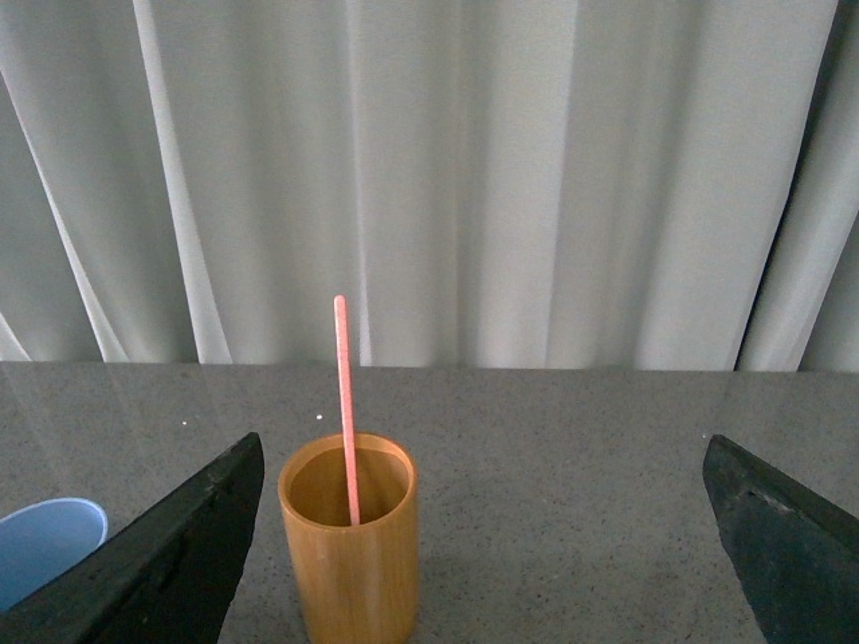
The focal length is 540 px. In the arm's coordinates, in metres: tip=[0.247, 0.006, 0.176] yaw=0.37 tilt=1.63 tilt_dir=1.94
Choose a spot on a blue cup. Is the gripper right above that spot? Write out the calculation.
Blue cup: pixel (40, 538)
Spot straight below the gripper: below the picture
Offset right in the picture ≈ -0.250 m
Offset up in the picture ≈ 0.151 m
Picture right, in the arm's axes = (cos(yaw), sin(yaw)) = (cos(0.37), sin(0.37)) = (0.932, 0.362)
Picture up, in the arm's axes = (-sin(yaw), cos(yaw)) = (-0.362, 0.932)
Move = offset right · picture right + offset up · picture up = -0.250 · (0.932, 0.362) + 0.151 · (-0.362, 0.932) = (-0.288, 0.050) m
Goal = tip + move = (0.247, 0.006) + (-0.288, 0.050) = (-0.041, 0.056) m
Distance to move = √((-0.288)² + 0.050²) = 0.292 m
Lined up (within 0.02 m)? 0.292 ≥ 0.02, so no
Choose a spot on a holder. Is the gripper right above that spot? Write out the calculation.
Holder: pixel (346, 565)
Spot straight below the gripper: below the picture
Offset right in the picture ≈ -0.058 m
Offset up in the picture ≈ 0.121 m
Picture right, in the arm's axes = (cos(yaw), sin(yaw)) = (cos(0.37), sin(0.37)) = (0.932, 0.362)
Picture up, in the arm's axes = (-sin(yaw), cos(yaw)) = (-0.362, 0.932)
Move = offset right · picture right + offset up · picture up = -0.058 · (0.932, 0.362) + 0.121 · (-0.362, 0.932) = (-0.098, 0.092) m
Goal = tip + move = (0.247, 0.006) + (-0.098, 0.092) = (0.149, 0.098) m
Distance to move = √((-0.098)² + 0.092²) = 0.134 m
Lined up (within 0.02 m)? 0.134 ≥ 0.02, so no
